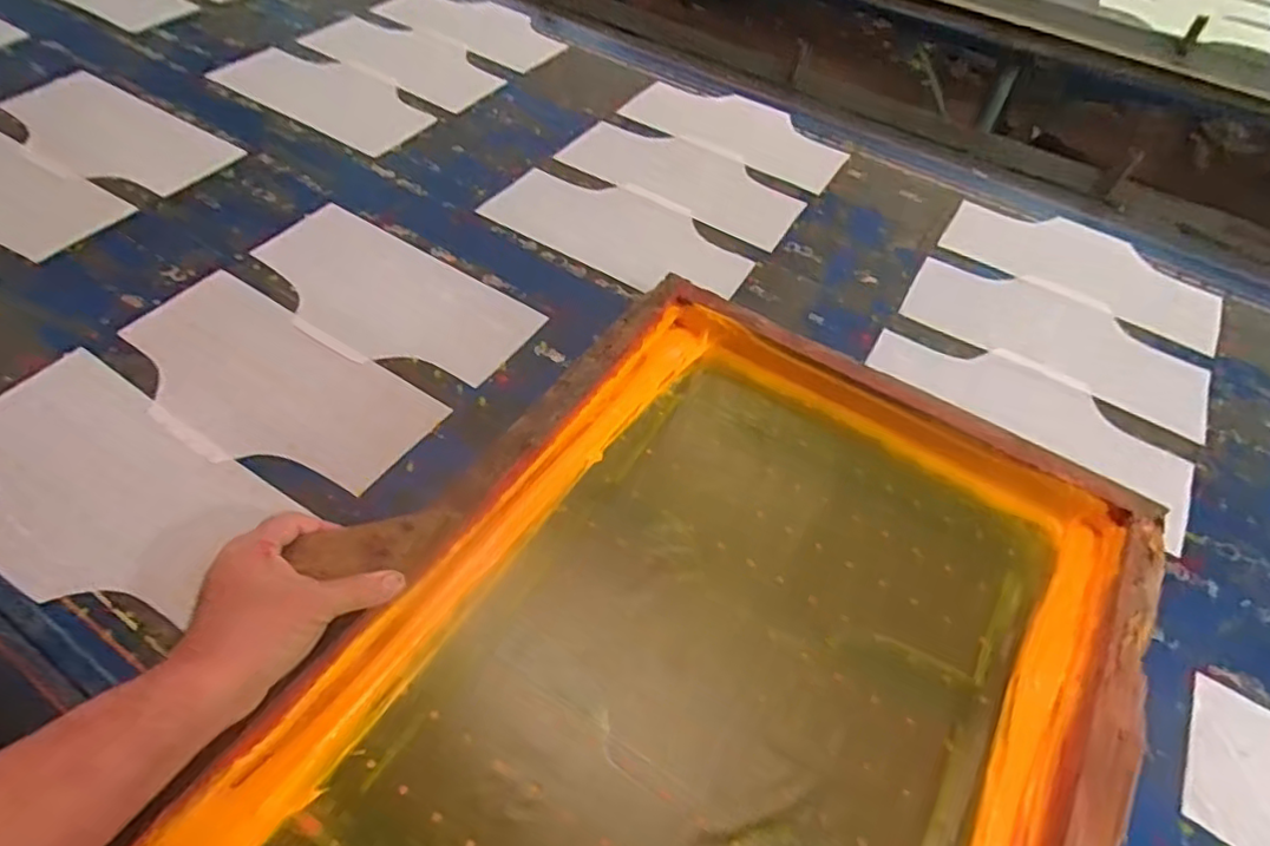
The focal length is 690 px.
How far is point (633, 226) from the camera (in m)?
0.844
